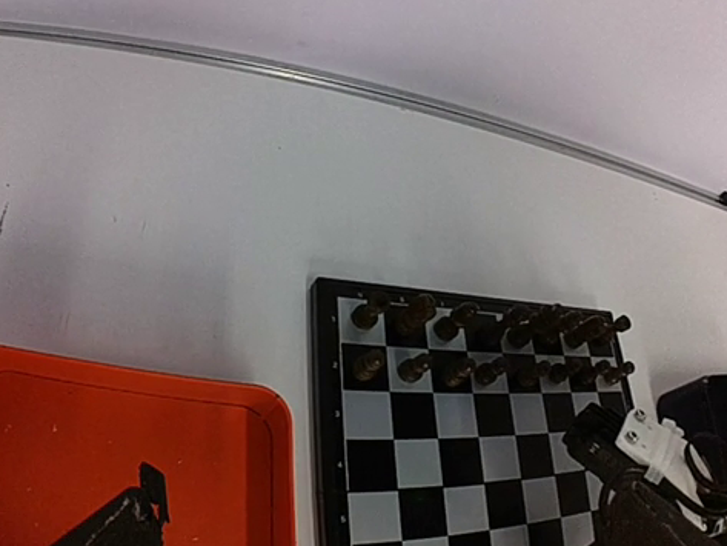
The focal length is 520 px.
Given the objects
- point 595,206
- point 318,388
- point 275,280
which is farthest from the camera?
point 595,206

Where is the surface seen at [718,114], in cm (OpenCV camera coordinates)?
(48.2, -21.3, 57.5)

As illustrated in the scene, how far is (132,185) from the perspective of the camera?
0.350 m

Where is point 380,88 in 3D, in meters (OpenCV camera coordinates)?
(0.017, -0.191, 0.519)

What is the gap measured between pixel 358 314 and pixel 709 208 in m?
0.632

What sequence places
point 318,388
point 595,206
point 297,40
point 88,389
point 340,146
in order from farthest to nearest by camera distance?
point 595,206, point 297,40, point 340,146, point 318,388, point 88,389

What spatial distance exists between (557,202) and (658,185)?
0.271m

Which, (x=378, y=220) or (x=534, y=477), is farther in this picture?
(x=378, y=220)

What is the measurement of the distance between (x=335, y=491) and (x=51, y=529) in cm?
16.8

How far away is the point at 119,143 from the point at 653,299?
539mm

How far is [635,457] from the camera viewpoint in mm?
230

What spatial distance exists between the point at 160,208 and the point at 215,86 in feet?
0.447

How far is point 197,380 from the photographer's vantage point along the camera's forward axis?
0.252m

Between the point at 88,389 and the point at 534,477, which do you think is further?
the point at 534,477

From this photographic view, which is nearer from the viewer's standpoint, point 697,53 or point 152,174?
point 152,174

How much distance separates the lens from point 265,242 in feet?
1.212

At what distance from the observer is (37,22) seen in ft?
1.309

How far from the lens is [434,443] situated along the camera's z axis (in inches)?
12.85

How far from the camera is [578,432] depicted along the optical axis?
0.820ft

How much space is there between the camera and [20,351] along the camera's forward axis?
221 mm

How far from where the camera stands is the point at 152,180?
358mm

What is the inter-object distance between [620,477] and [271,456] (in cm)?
19.6

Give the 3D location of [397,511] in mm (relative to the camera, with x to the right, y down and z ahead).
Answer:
(20, 145, 297)
